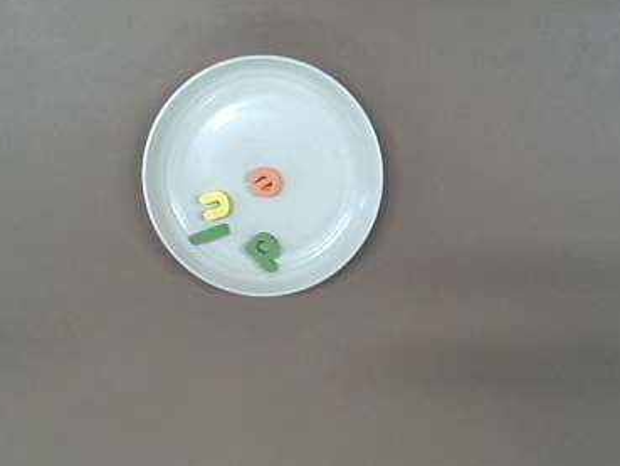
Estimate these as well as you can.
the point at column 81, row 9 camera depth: 21.2 inches
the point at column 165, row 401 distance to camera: 23.5 inches
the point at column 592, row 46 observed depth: 21.5 inches
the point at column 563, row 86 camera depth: 21.7 inches
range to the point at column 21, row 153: 22.0 inches
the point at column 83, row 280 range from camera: 22.8 inches
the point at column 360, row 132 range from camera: 21.2 inches
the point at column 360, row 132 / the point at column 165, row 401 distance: 11.9 inches
